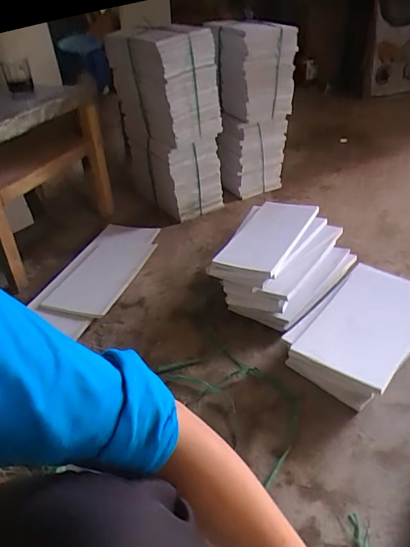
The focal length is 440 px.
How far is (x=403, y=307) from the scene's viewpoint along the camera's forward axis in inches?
32.19

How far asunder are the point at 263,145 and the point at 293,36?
12.13 inches

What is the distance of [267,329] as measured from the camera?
0.88 m

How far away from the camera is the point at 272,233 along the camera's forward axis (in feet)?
3.53

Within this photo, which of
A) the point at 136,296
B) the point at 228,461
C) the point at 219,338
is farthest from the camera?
the point at 136,296

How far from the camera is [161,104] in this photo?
3.665 feet

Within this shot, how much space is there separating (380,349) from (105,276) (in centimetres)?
67.9

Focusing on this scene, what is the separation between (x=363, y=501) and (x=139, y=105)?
1077 mm

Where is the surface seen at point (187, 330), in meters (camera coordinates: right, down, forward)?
(-0.037, 0.119, 0.903)

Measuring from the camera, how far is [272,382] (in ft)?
2.44

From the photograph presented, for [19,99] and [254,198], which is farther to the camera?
[254,198]

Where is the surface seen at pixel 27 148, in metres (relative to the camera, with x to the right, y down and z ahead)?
(-0.423, -0.297, 1.034)

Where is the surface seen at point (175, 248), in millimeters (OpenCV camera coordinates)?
(-83, -70, 1215)

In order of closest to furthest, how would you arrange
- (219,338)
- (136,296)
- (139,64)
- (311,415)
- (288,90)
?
(311,415), (219,338), (136,296), (139,64), (288,90)

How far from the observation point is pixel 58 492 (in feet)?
0.81

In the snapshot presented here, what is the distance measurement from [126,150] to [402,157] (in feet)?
3.25

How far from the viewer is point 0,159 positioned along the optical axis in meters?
0.98

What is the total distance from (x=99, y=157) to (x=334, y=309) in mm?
809

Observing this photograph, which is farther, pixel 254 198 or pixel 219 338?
pixel 254 198

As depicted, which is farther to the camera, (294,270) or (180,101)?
(180,101)

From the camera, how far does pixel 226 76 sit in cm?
127.1

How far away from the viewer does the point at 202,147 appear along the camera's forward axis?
1.19 meters

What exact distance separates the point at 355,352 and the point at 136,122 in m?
0.91
